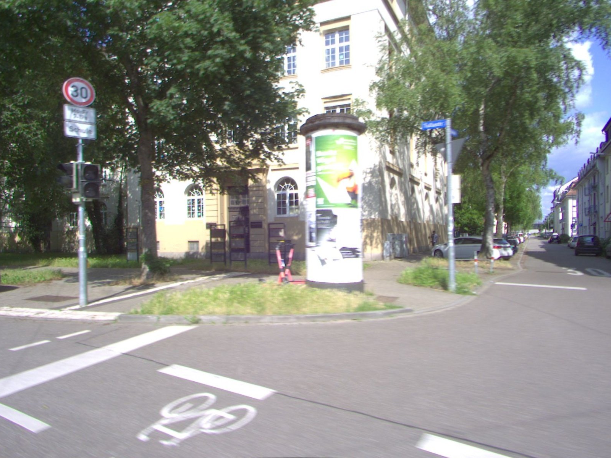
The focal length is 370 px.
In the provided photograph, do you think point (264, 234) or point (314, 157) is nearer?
point (314, 157)

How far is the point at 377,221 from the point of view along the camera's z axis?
20.8 metres

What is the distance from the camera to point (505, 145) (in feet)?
53.2

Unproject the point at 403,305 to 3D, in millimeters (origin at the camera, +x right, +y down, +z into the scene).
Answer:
(2060, 1560, 7942)

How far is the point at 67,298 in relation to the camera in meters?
9.04

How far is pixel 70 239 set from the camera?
37.9 metres

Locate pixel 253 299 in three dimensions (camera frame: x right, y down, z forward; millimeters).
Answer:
(-1024, 1332, 7324)

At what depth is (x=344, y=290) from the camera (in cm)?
758

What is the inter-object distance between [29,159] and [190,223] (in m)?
9.46

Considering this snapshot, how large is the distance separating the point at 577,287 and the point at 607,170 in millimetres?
42652

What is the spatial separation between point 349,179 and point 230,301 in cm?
388

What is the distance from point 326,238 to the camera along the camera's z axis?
8887 mm

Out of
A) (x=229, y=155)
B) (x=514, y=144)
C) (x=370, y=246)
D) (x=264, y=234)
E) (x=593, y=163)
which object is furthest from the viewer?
(x=593, y=163)

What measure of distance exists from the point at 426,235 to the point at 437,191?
6.37m

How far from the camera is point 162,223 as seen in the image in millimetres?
26025

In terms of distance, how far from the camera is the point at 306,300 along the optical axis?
24.0 feet

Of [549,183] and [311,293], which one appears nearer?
[311,293]

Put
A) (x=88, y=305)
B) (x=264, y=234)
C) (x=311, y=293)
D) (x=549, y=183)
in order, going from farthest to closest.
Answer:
(x=549, y=183) → (x=264, y=234) → (x=88, y=305) → (x=311, y=293)

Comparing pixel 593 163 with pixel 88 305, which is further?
pixel 593 163

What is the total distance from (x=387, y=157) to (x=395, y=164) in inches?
76.7

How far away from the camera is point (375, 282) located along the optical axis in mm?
12077

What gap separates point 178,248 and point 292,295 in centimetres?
1989

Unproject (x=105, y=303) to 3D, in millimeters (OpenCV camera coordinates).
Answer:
(-4480, 1612, 8255)
